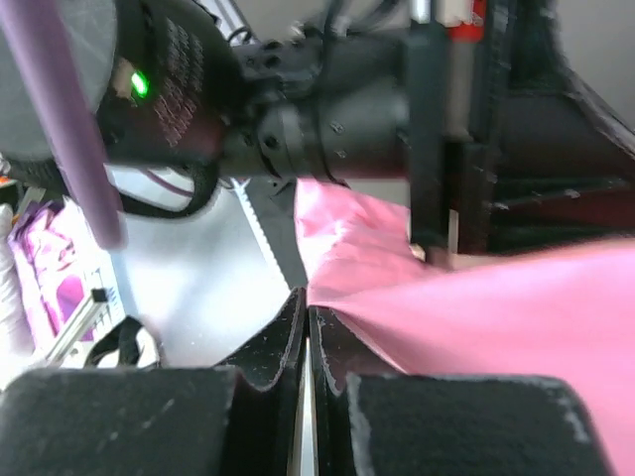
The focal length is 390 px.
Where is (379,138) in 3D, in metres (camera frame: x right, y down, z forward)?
(0.022, -0.035, 0.134)

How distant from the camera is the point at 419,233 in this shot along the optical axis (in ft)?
0.460

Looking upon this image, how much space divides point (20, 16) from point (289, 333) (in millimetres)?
86

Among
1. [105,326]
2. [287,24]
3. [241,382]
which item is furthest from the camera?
[105,326]

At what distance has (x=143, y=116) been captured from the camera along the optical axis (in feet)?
0.332

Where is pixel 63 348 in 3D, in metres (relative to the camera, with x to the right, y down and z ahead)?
(-0.524, 0.225, 0.792)

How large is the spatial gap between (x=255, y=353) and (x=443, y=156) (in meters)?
0.085

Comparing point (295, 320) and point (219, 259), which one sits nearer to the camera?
point (295, 320)

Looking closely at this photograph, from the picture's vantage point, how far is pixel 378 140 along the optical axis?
0.135 meters

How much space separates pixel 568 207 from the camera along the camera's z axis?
0.469 feet

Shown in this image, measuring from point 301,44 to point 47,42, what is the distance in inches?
3.48

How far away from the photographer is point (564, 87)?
11.5cm

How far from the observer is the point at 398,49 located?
12.9cm

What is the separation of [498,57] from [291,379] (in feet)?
0.331

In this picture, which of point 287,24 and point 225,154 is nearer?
point 225,154

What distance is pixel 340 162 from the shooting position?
0.145 metres

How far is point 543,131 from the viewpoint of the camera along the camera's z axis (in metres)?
0.126

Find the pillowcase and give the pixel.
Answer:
[476, 308]
